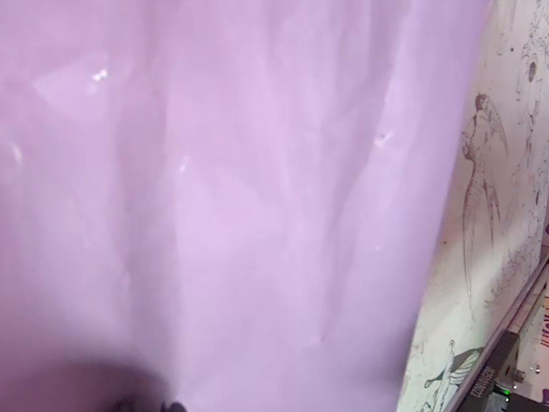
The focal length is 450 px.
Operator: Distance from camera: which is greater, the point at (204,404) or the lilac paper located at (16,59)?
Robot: It would be the point at (204,404).
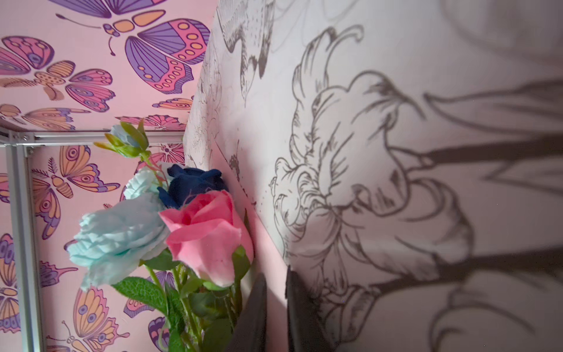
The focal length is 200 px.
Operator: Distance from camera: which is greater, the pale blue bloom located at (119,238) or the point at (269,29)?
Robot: It would be the pale blue bloom located at (119,238).
